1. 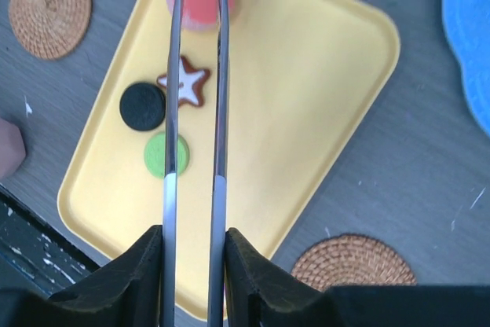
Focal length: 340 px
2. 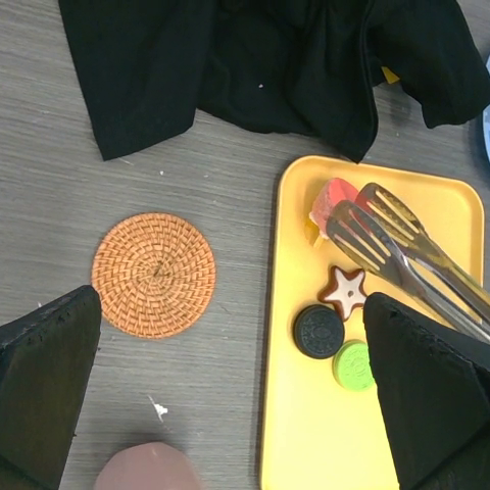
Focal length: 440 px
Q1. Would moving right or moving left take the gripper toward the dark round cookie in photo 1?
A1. left

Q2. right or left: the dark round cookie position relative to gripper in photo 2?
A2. right

